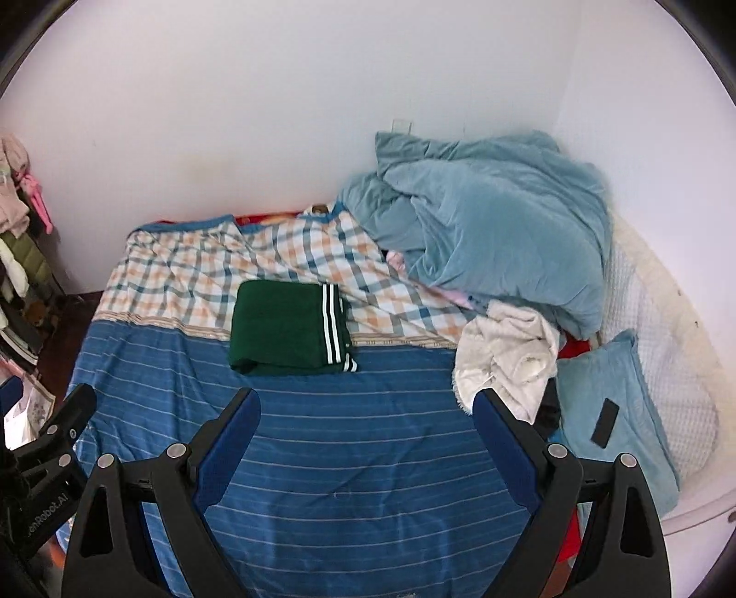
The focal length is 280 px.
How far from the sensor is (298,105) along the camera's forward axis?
2.611ft

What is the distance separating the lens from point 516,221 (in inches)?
24.68

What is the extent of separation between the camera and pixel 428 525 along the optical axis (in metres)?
0.475

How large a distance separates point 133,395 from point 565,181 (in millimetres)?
1508

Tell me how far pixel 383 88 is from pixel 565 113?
0.815 metres

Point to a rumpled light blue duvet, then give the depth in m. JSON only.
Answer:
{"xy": [497, 216], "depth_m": 0.636}

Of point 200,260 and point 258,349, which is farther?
point 200,260

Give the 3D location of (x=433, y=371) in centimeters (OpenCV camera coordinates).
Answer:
(18.1, 16.2, 74.2)

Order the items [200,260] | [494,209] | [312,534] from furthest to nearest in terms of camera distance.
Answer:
[200,260]
[494,209]
[312,534]

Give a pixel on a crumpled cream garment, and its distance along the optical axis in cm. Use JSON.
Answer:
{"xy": [506, 357], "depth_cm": 65.3}

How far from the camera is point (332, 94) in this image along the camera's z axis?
78.4cm

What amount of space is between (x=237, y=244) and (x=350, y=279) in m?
0.469

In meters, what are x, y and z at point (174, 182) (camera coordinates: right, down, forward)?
(-0.816, -0.546, 0.902)

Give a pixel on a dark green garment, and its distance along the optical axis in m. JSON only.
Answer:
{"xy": [288, 327], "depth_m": 0.703}

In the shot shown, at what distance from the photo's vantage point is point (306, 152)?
3.132 ft

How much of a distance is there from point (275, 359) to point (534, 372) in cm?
62.5

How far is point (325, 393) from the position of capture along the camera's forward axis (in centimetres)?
67.3

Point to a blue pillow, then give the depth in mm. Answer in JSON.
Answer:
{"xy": [589, 388], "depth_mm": 623}

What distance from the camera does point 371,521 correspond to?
47.9cm

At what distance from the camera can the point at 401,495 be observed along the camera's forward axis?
523 mm

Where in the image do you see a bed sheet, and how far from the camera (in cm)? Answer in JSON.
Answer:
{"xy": [368, 460], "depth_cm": 57.4}

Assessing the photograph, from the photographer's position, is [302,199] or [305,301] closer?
[305,301]
